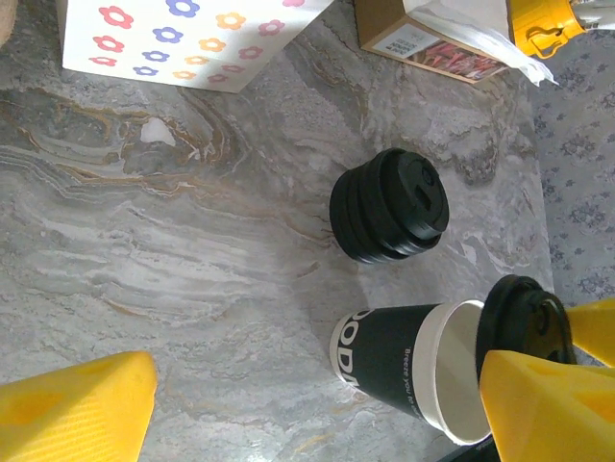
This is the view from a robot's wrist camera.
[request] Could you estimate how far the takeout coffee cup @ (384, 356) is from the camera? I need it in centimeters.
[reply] 24.8cm.
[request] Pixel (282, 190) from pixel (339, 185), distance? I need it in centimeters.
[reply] 5.4cm.
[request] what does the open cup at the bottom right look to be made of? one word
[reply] paper
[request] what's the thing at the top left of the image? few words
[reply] white box with flower print
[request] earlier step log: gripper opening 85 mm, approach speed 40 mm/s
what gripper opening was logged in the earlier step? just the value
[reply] 85 mm
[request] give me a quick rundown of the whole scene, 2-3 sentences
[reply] A grey swirled surface holds a stack of black lids and an open paper cup with a dark printed band. Yellow gripper fingers come in from the bottom, with another black lid at the right-hand one by the cup's mouth. A white box with colorful flowers and a cardboard box with white tissue or plastic on it sit along the top.
